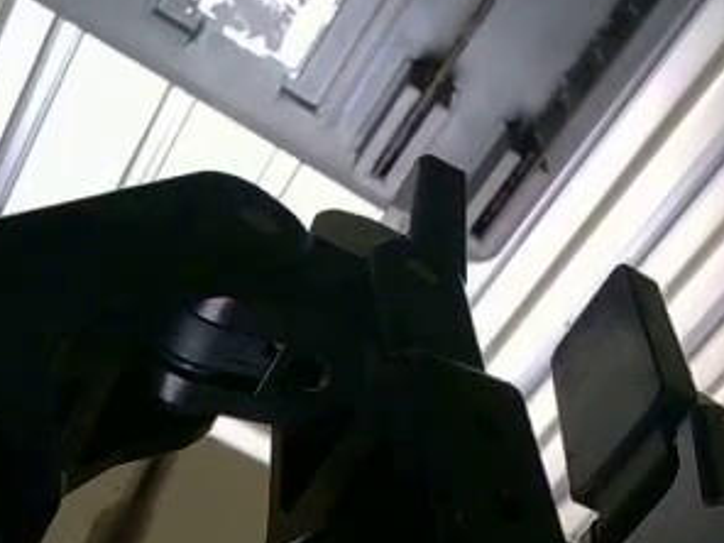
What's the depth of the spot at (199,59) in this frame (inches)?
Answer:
12.2 in.
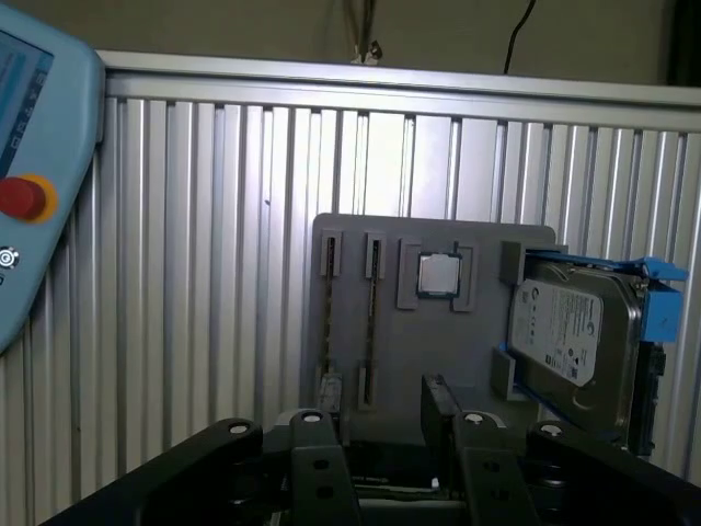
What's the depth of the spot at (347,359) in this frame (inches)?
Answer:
14.6 in.
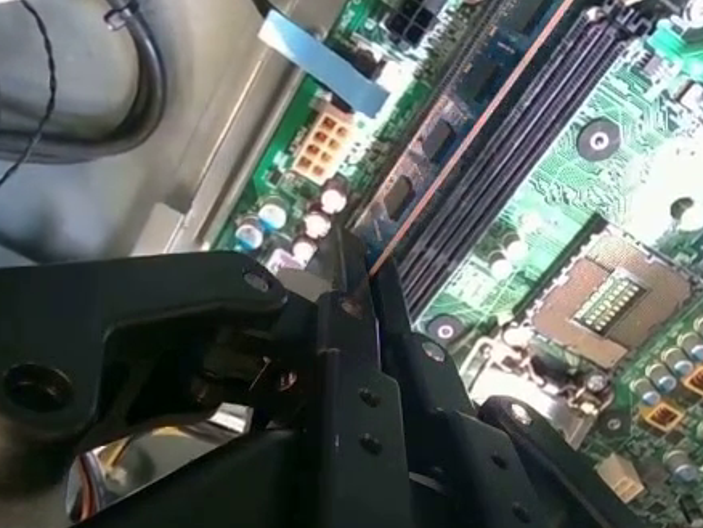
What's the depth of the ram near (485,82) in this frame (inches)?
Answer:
5.9 in.
